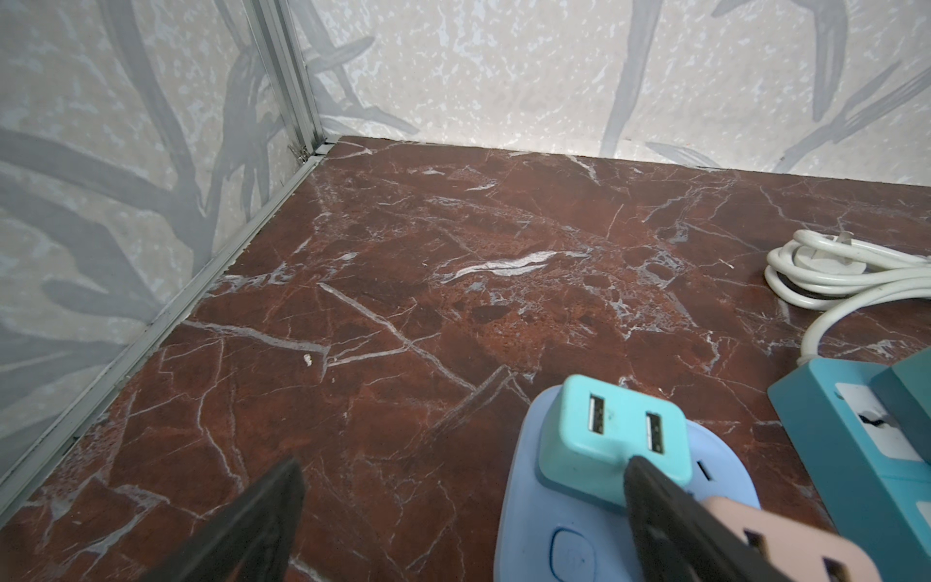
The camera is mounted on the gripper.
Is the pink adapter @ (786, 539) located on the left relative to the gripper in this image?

no

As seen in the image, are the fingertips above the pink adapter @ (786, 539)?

yes

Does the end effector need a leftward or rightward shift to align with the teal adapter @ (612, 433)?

right

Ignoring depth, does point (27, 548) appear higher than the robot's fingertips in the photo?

no

